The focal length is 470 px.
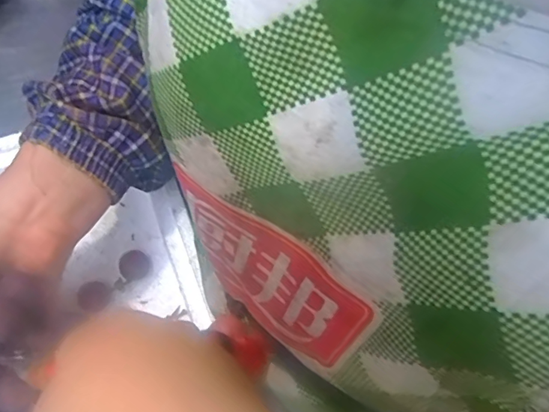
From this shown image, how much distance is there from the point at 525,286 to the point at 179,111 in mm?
140

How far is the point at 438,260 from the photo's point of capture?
161 millimetres

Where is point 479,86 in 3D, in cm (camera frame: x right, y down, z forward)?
(5.3, -3.1, 13.4)

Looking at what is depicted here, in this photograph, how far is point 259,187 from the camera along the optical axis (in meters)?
0.202

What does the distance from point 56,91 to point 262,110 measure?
15.7 cm

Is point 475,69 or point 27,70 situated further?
point 27,70

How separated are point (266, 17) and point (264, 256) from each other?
0.377ft

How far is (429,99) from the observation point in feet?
0.467

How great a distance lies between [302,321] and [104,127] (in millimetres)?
161

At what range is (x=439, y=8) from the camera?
135mm

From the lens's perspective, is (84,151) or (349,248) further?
(84,151)

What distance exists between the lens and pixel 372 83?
0.153m

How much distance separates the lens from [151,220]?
0.405 meters

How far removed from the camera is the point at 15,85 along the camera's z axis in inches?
18.61

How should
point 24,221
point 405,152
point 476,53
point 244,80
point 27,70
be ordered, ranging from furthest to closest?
1. point 27,70
2. point 24,221
3. point 244,80
4. point 405,152
5. point 476,53

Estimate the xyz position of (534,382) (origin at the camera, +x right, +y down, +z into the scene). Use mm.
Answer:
(77, 53, 149)

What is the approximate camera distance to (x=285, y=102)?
17.3 cm

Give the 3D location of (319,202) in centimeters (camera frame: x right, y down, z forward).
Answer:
(1.7, -0.1, 18.9)

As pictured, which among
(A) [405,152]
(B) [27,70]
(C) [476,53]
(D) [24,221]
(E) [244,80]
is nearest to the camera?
(C) [476,53]

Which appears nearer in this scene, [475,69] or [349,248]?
[475,69]

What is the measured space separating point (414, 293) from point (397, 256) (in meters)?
0.014

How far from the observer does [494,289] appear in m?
0.146

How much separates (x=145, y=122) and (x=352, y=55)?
0.180 metres
